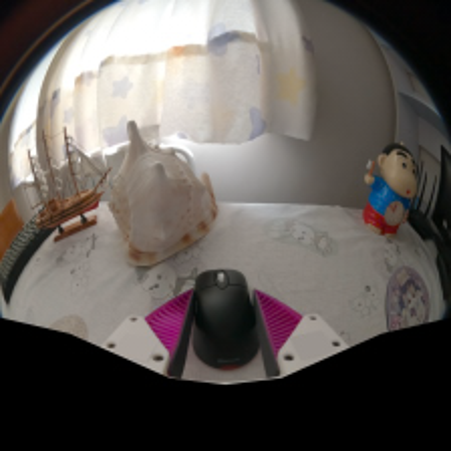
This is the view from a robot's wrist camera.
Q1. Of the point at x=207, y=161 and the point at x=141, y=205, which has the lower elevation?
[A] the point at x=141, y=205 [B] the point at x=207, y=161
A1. B

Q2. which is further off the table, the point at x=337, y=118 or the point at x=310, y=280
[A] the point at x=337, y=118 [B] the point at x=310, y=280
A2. A

